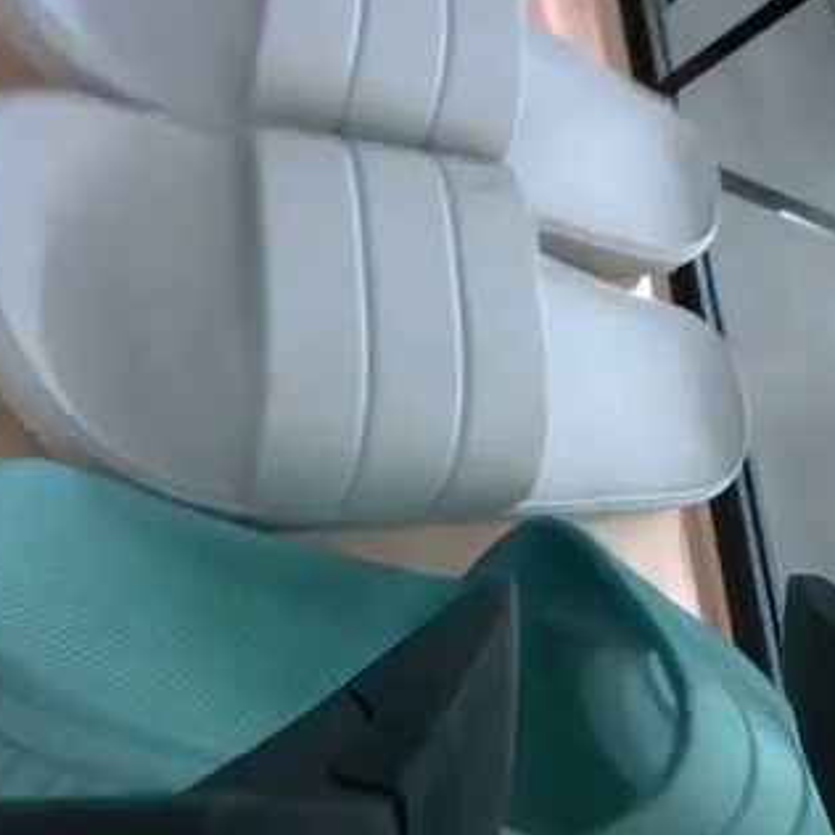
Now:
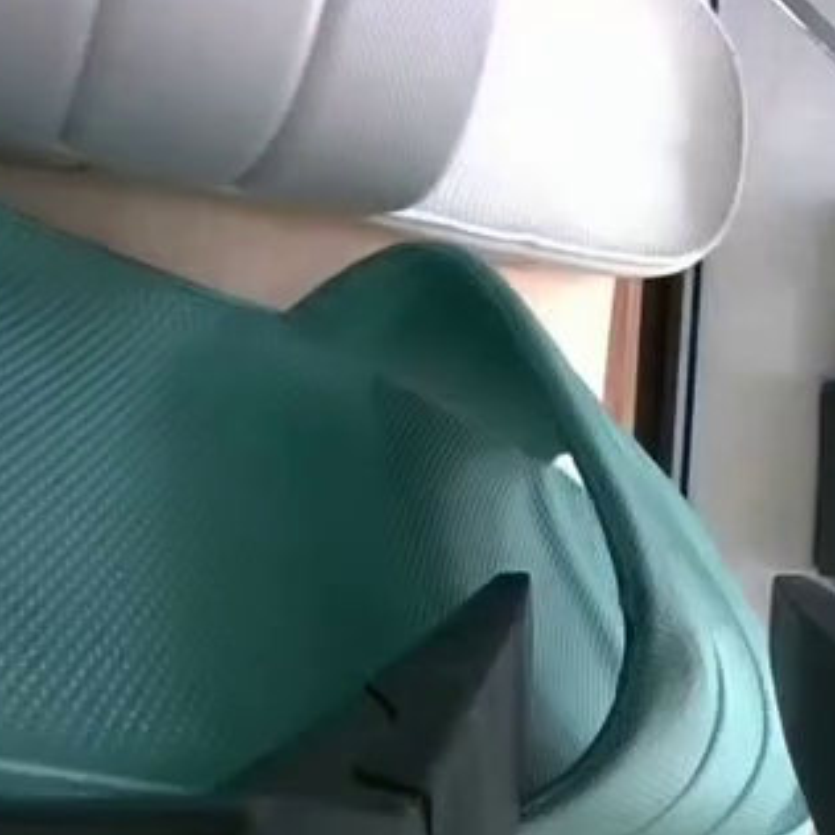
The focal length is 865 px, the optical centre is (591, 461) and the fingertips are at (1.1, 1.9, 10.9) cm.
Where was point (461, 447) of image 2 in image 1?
[586, 652]
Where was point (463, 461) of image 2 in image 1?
[590, 661]
